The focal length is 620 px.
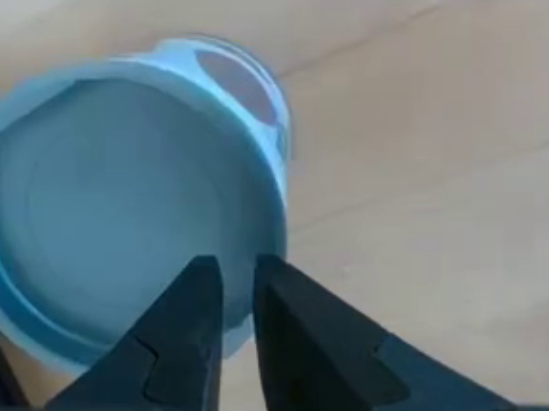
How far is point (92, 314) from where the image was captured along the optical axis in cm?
12.7

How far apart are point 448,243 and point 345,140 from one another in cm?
4.4

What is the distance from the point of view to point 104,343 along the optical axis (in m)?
0.128

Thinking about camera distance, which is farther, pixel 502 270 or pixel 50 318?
pixel 502 270

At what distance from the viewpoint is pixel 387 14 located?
177mm

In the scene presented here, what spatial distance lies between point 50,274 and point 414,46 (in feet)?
0.383

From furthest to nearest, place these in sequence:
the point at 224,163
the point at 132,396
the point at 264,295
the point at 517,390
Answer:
the point at 517,390 → the point at 224,163 → the point at 264,295 → the point at 132,396

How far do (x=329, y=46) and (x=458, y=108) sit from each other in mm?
40

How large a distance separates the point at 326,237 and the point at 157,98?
101 millimetres

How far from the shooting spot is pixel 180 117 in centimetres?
11.2

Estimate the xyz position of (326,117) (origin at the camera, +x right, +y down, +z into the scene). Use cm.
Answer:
(1.4, -2.6, 18.8)

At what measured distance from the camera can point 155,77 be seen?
0.339 ft

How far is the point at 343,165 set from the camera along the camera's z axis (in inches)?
7.57

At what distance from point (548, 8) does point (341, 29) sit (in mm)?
53

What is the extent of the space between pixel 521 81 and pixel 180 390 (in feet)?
0.494

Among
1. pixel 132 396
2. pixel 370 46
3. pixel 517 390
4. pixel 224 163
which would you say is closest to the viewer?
pixel 132 396

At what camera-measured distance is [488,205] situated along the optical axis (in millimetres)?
193

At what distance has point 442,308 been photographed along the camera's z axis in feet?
0.672

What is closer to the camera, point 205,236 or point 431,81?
point 205,236

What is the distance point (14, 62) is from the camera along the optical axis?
18.9 centimetres

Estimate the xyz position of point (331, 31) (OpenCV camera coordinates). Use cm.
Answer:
(1.6, -5.0, 17.9)

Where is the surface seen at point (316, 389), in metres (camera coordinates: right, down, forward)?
(0.004, 0.020, 0.071)

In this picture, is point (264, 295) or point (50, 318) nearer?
point (264, 295)
